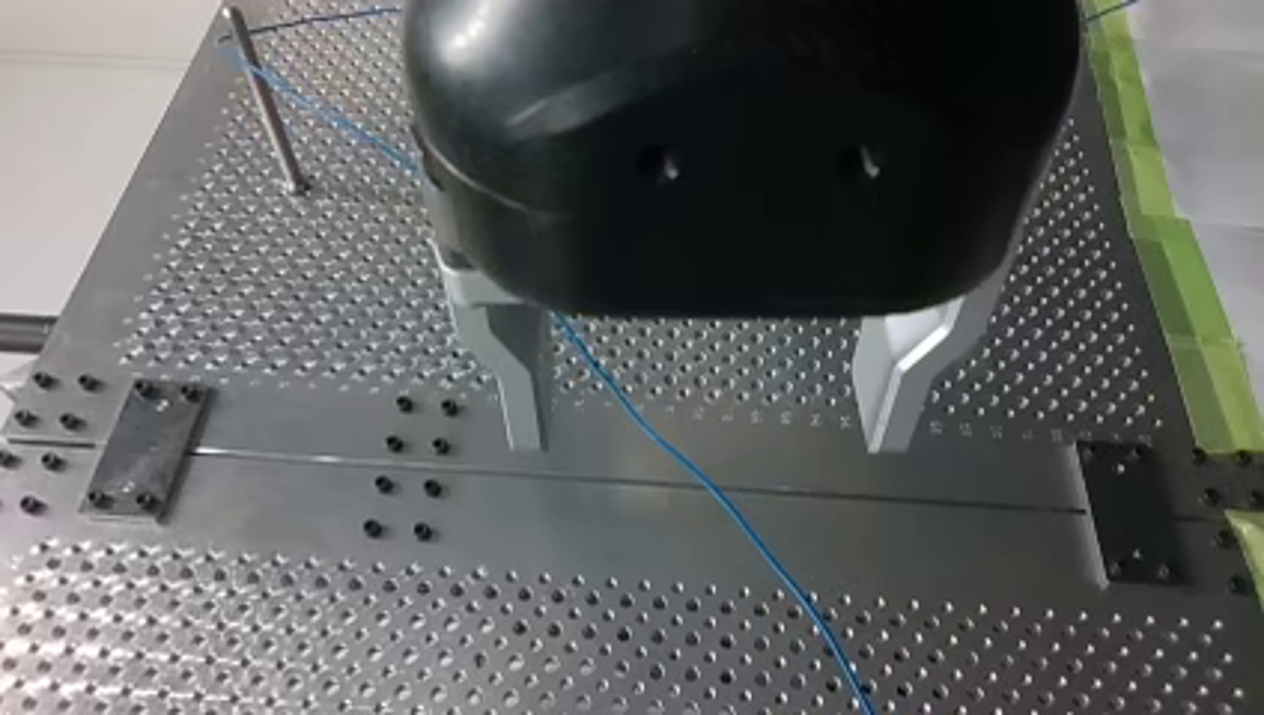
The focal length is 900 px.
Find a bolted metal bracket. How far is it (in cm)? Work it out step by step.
Position in the image: (132, 484)
Endpoints: (120, 518), (175, 382)
Size in pixels = √((175 − 120)² + (518 − 382)²) = 147 px
True size ≈ 9.7 cm
Depth = focal length × true size ÷ size in pixels = 900 × 9.7 ÷ 147 = 59.4 cm
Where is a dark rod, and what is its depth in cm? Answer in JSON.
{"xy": [25, 329], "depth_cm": 66.3}
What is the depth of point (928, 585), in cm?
54.6
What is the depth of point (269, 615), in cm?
52.4
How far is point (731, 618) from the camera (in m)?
0.532
